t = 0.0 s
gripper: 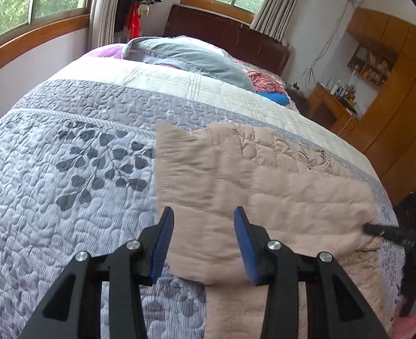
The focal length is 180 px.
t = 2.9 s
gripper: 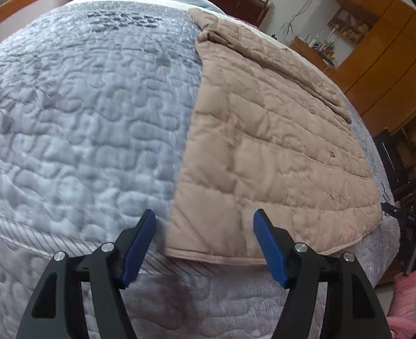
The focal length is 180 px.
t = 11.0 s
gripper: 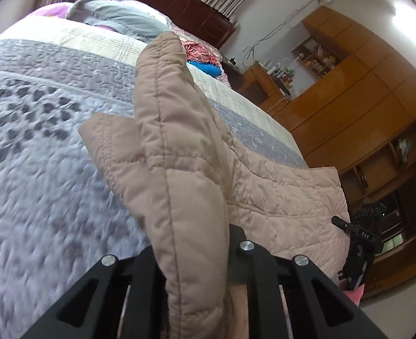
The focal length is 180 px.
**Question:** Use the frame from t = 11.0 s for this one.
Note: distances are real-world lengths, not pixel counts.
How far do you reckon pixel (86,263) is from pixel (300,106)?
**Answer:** 2327 millimetres

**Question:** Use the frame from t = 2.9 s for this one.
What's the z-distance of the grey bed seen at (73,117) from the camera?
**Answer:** 116 millimetres

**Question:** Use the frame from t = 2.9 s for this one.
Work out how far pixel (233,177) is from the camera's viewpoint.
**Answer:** 132 millimetres

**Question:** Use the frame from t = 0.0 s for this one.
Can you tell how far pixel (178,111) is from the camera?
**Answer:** 340 millimetres

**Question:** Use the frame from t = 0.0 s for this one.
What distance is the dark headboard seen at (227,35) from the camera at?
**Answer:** 1884 millimetres

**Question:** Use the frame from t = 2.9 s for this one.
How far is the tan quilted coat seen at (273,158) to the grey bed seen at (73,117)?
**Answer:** 187 millimetres

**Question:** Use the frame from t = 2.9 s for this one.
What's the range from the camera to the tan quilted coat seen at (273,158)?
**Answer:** 163 millimetres

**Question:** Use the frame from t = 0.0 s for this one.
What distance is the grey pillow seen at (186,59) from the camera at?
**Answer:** 687 millimetres

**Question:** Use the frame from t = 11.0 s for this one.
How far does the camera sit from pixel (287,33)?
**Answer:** 2115 millimetres

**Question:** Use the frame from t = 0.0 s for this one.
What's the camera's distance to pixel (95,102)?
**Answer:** 286 millimetres

